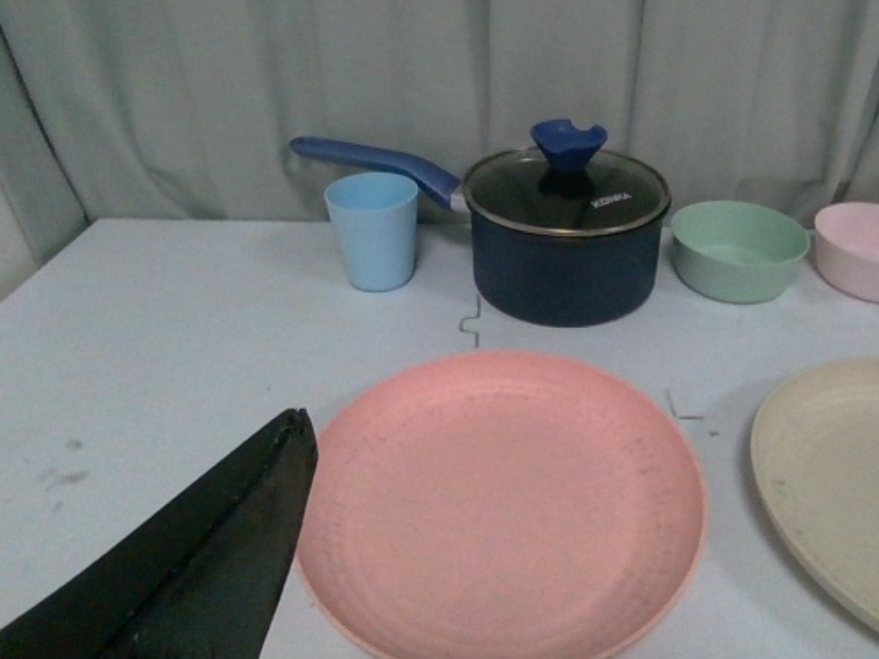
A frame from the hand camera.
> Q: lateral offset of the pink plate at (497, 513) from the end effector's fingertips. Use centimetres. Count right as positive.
-2.3
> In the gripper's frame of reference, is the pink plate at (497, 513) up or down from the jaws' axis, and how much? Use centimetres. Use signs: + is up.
-25.7
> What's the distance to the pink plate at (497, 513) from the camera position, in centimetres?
40.7
